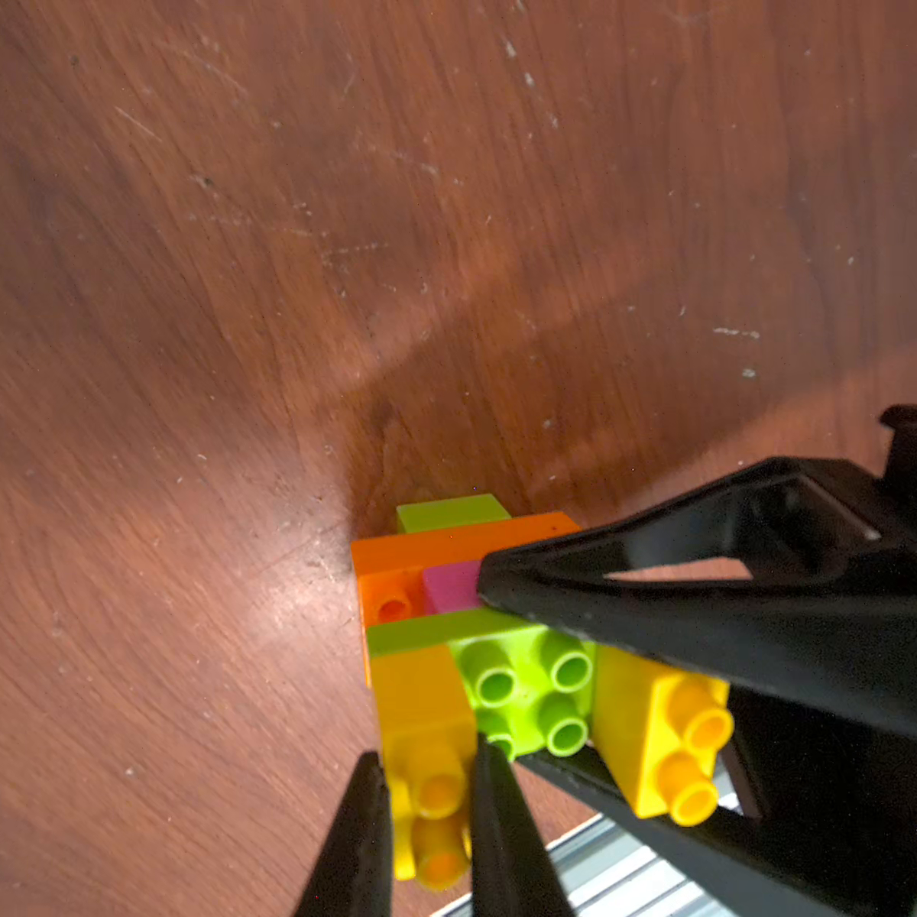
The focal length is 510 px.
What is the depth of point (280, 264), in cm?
13.1
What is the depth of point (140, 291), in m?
0.127
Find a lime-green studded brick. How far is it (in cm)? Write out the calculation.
Location: (461, 510)
Opposite edges: (397, 520), (502, 506)
Size in pixels = √((502 - 397)² + (520 - 506)²) = 106 px
Actual size ≈ 3.2 cm
Distance from the camera = focal length × actual size / size in pixels = 510 × 3.2 / 106 = 15.4 cm
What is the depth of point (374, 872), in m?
0.064
